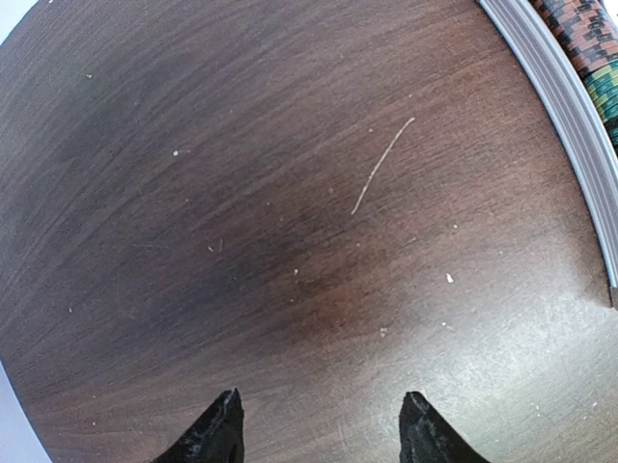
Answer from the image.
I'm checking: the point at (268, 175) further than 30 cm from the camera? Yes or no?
no

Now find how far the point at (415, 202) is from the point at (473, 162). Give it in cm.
about 3.5 cm

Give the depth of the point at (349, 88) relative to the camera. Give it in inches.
about 5.8 in

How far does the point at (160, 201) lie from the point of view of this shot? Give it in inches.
about 6.4 in

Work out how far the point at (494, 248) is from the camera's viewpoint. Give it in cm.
about 13.8 cm

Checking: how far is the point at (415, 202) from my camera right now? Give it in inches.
about 5.7 in

